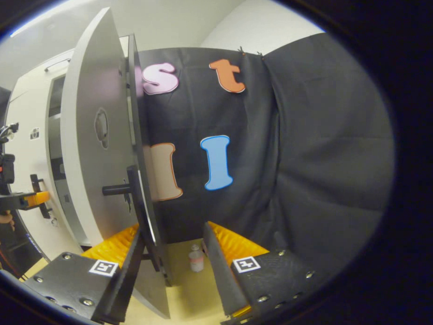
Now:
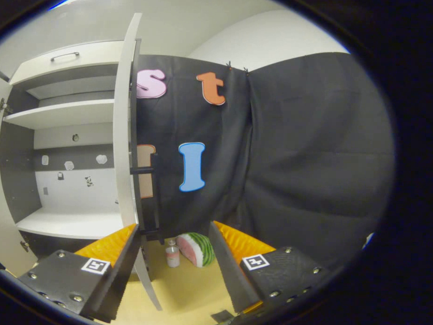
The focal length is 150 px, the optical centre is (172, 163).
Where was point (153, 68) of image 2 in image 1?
[161, 62]
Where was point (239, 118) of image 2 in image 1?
[262, 105]
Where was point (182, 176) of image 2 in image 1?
[207, 173]
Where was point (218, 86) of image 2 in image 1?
[234, 73]
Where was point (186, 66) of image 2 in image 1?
[196, 56]
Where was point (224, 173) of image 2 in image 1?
[253, 167]
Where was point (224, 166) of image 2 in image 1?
[252, 160]
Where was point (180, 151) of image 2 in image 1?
[202, 146]
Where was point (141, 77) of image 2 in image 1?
[150, 73]
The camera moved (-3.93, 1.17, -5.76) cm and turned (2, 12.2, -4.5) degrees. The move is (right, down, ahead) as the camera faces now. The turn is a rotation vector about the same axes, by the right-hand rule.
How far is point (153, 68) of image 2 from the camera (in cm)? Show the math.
In image 1: (161, 62)
Lens distortion: too large to triangulate
Depth by eye ≈ 67.4 cm
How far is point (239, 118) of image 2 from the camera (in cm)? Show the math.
In image 1: (262, 105)
Lens distortion: too large to triangulate
Depth by eye ≈ 80.9 cm
